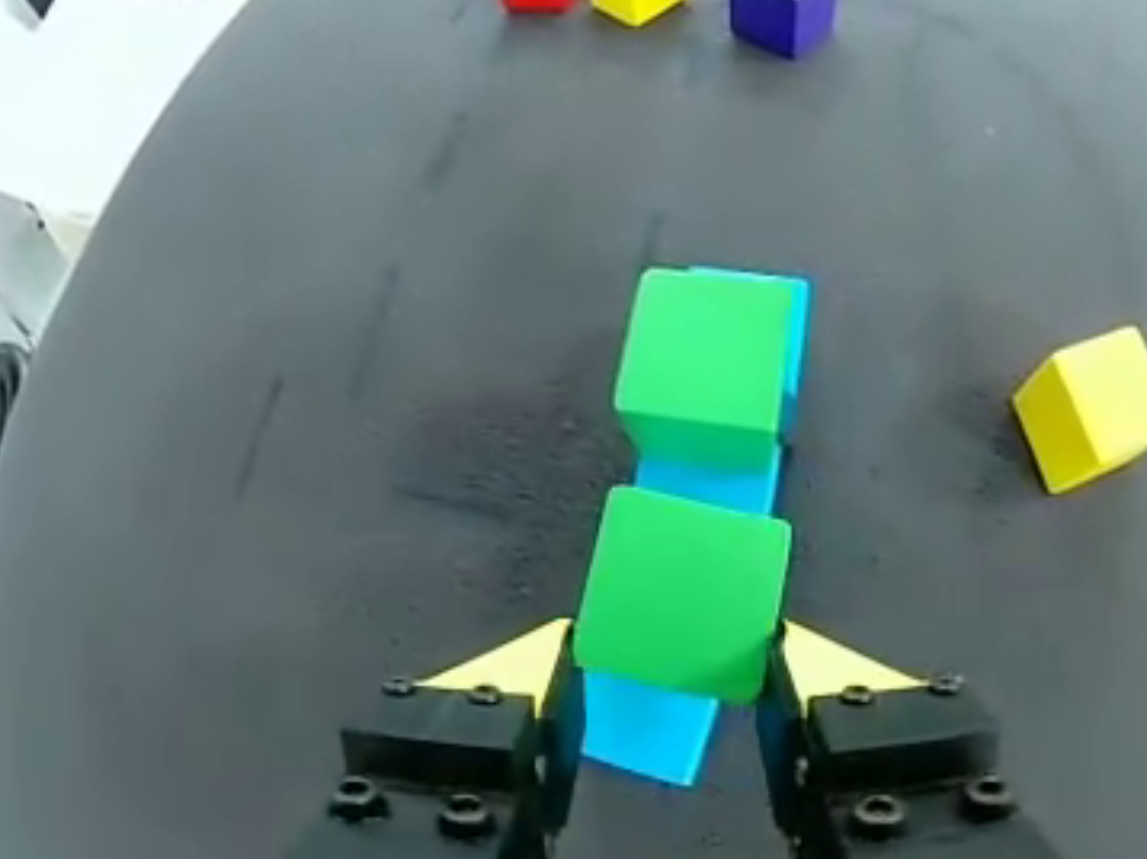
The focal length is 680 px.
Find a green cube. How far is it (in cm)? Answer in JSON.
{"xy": [684, 575], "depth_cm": 10.4}
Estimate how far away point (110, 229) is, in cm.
24.9
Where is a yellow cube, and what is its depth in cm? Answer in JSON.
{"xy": [1097, 408], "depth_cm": 14.0}
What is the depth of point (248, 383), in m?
0.20
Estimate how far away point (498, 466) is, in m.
0.18
